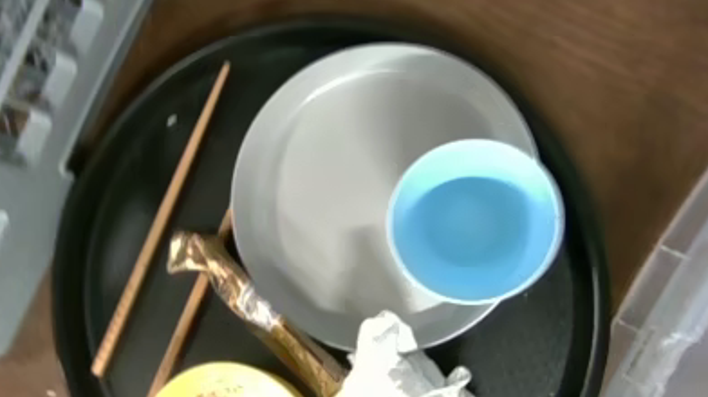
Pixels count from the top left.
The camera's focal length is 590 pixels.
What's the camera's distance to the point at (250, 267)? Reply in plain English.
In this image, the depth of the point at (250, 267) is roughly 15 in.

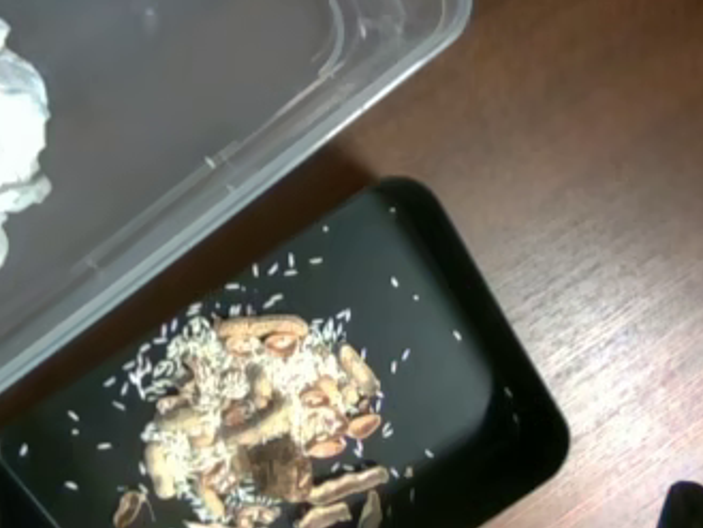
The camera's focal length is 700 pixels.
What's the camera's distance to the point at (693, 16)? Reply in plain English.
In this image, the depth of the point at (693, 16) is roughly 15 in.

